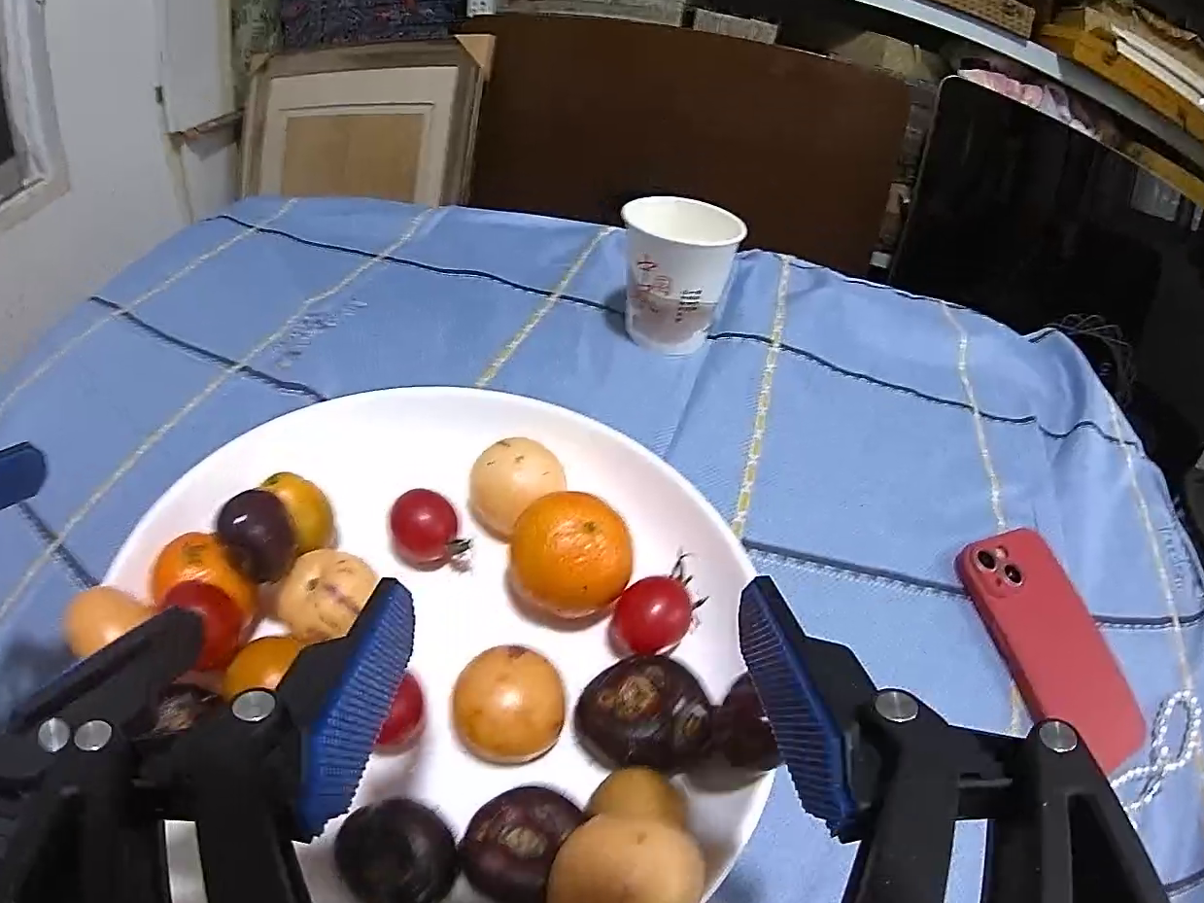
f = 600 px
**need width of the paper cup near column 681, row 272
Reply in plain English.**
The span of the paper cup near column 681, row 272 from edge to edge is 6.2cm.

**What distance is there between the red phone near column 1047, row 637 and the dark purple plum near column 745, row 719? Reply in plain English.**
The red phone near column 1047, row 637 and the dark purple plum near column 745, row 719 sit about 18.7cm from each other.

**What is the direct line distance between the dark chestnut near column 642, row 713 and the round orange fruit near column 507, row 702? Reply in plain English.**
The distance separating the dark chestnut near column 642, row 713 and the round orange fruit near column 507, row 702 is roughly 4.3cm.

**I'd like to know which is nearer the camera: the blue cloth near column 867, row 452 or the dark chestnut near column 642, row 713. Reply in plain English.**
When the blue cloth near column 867, row 452 and the dark chestnut near column 642, row 713 are compared by distance to the camera, the closer is the dark chestnut.

